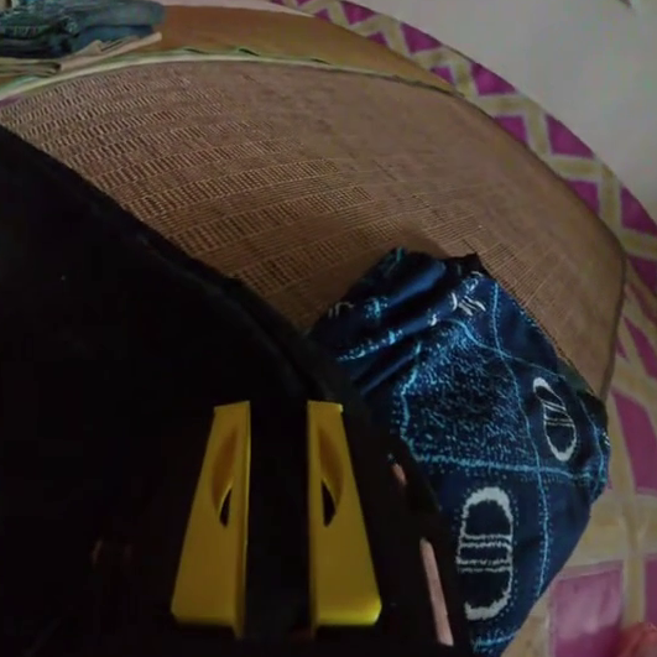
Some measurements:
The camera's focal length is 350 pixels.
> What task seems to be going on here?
It looks like clothes or other fabric items are being handled, perhaps folded or sorted, with a gripper.
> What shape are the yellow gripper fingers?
They are long wedges that are narrower at the far end, each with a curved cutout along its inner side.
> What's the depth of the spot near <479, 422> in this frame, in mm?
218 millimetres.
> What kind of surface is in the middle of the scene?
It is a brown woven mat, with a pink and cream patterned surface showing around its edge.
